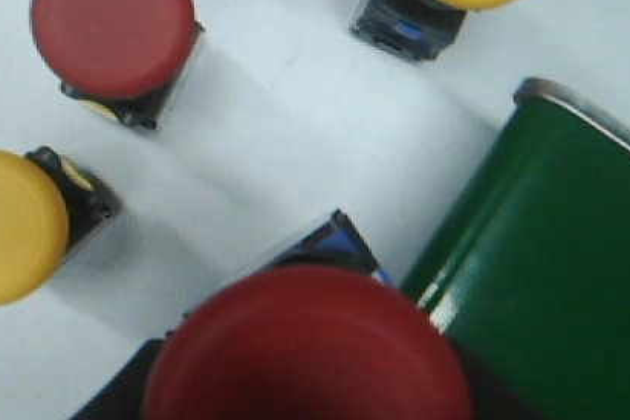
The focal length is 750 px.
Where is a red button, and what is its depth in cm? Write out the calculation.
Pixel: (112, 19)
Endpoints: (31, 19), (193, 19)
Apparent size = 193 - 31 = 162 px
Real size ~ 3.8 cm
Depth = focal length * real size / apparent size = 750 * 3.8 / 162 = 17.6 cm
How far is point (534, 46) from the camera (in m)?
0.267
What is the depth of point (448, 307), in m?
0.197
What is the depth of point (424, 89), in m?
0.263
